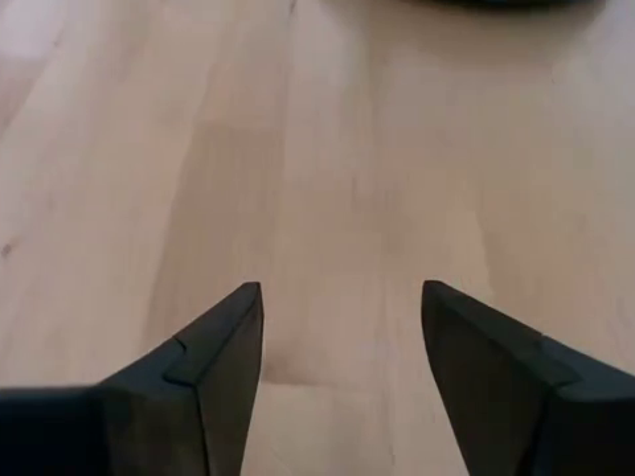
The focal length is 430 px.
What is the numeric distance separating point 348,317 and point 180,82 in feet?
0.540

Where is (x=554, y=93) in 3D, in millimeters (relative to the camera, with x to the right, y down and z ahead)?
(142, -87, 264)

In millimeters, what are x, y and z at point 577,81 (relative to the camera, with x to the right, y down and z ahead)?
(161, -97, 273)

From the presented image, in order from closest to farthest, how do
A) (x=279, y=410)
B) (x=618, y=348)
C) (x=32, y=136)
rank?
(x=279, y=410) < (x=618, y=348) < (x=32, y=136)

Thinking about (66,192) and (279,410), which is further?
(66,192)

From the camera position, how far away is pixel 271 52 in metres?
0.264

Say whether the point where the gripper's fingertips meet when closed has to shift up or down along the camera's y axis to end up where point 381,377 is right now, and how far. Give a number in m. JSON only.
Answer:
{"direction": "down", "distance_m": 0.033}

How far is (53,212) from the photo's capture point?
0.616ft

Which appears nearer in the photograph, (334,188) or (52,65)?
(334,188)

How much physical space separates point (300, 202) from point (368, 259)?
4.1 cm

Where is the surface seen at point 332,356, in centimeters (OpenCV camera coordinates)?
(0.6, 4.5, 16.4)

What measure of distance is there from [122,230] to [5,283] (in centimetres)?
4.9

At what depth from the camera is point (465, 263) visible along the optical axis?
0.630 feet

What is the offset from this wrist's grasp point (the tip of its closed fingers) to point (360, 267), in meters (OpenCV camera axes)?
(0.012, -0.006, 0.077)

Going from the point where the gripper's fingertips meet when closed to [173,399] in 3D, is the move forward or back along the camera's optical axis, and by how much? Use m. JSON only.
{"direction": "back", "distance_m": 0.055}

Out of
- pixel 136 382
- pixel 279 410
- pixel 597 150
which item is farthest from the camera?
pixel 597 150

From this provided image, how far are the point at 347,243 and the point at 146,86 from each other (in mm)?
147

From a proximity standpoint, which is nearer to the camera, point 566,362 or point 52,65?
point 566,362

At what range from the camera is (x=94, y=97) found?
9.05 inches

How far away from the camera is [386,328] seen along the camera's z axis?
0.564 ft

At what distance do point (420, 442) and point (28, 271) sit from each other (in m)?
0.165

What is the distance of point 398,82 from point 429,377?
0.564 feet

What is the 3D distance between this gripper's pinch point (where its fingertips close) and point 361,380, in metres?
0.061

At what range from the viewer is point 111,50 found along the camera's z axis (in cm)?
25.2

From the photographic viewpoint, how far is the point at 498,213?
209 millimetres

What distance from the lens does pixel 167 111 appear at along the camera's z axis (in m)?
0.228

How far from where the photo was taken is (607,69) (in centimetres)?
28.3
